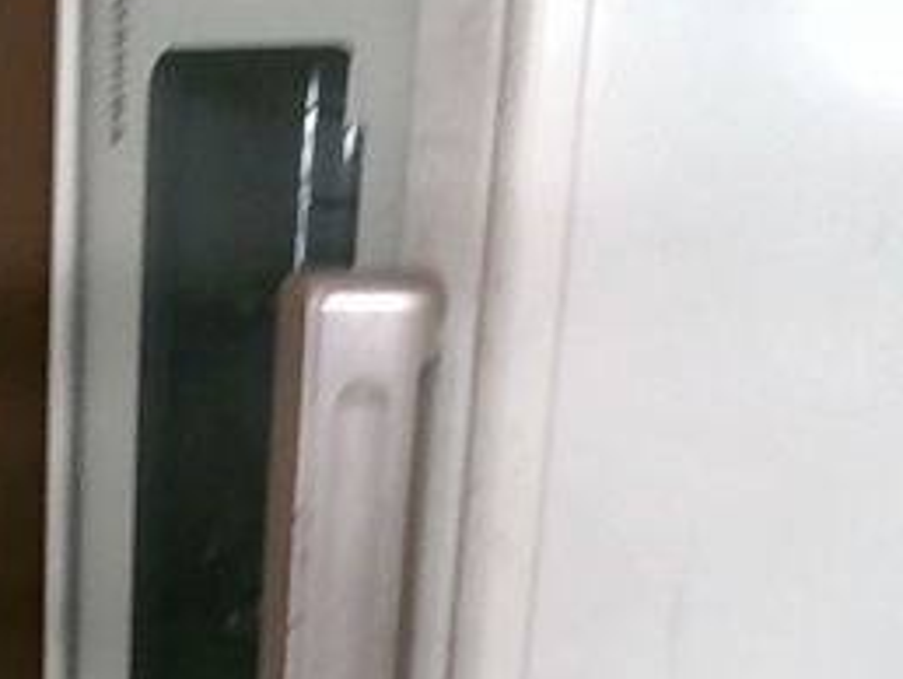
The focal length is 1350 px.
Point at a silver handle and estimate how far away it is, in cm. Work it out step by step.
Location: (358, 337)
Opposite edges: (263, 619), (399, 628)
Size in pixels = √((399 − 263)² + (628 − 619)²) = 136 px
True size ≈ 2.5 cm
Distance from the camera = focal length × true size ÷ size in pixels = 1350 × 2.5 ÷ 136 = 24.8 cm
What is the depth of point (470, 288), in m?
0.233
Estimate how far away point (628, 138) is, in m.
0.235
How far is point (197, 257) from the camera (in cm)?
30.9
